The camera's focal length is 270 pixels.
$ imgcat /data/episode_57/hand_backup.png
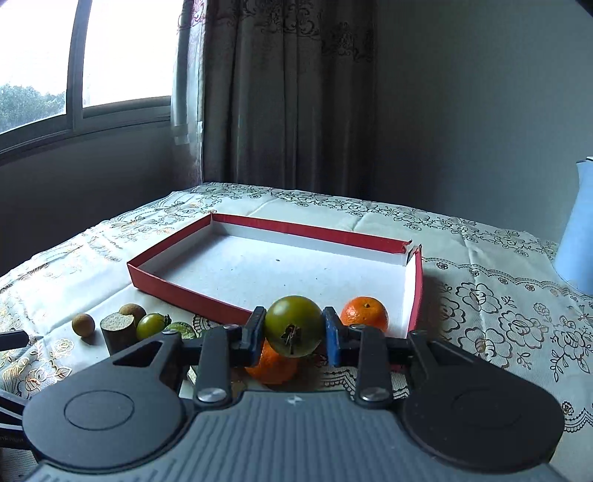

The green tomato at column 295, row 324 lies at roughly twelve centimetres from the camera.
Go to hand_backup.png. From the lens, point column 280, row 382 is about nineteen centimetres away.
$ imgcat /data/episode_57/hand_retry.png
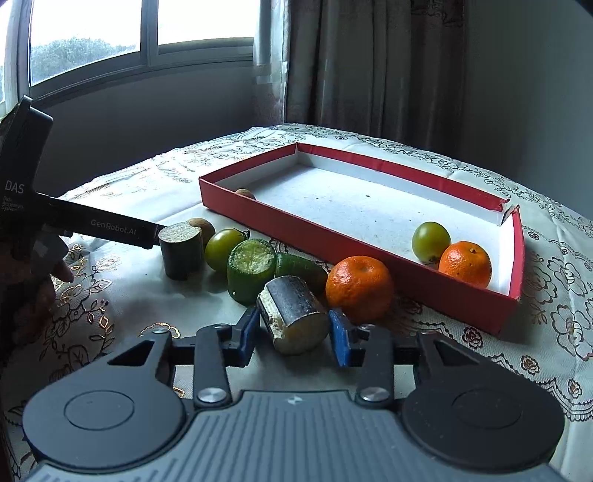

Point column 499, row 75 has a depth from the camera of seventy-five centimetres.
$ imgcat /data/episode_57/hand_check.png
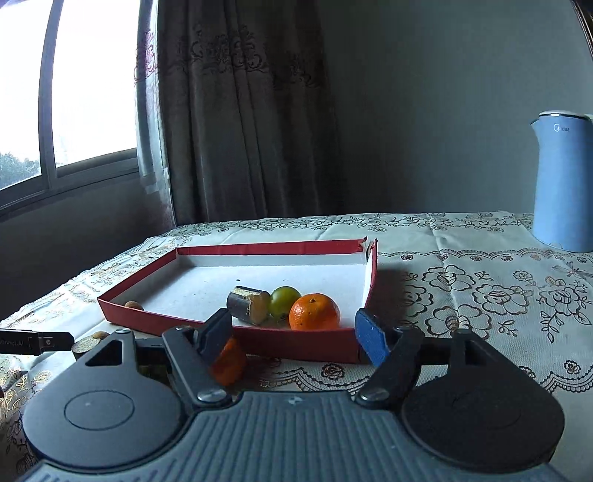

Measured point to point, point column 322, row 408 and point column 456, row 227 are fifty-two centimetres apart.
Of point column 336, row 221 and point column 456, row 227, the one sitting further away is point column 336, row 221.
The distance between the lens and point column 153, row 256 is fifty-five centimetres.
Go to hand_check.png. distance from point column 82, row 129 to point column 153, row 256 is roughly sixty-six centimetres
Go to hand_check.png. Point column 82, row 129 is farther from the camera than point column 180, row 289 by thirty-six centimetres.
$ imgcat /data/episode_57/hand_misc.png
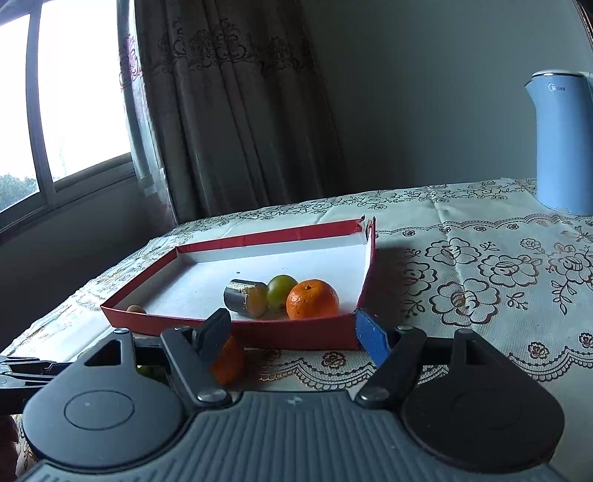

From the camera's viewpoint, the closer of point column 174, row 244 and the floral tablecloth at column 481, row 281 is the floral tablecloth at column 481, row 281.
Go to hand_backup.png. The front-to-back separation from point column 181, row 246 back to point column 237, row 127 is forty centimetres.
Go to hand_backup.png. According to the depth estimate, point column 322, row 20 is eighty-five centimetres from the camera.
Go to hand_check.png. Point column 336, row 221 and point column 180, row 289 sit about thirty-six centimetres from each other.
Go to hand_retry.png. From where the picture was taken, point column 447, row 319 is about seventeen centimetres away.
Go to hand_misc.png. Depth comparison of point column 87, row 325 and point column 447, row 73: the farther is point column 447, row 73.
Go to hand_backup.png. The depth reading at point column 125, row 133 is seventy-five centimetres.
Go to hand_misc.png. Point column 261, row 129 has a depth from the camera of ninety-eight centimetres.
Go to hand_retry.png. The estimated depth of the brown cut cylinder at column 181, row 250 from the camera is twenty centimetres.
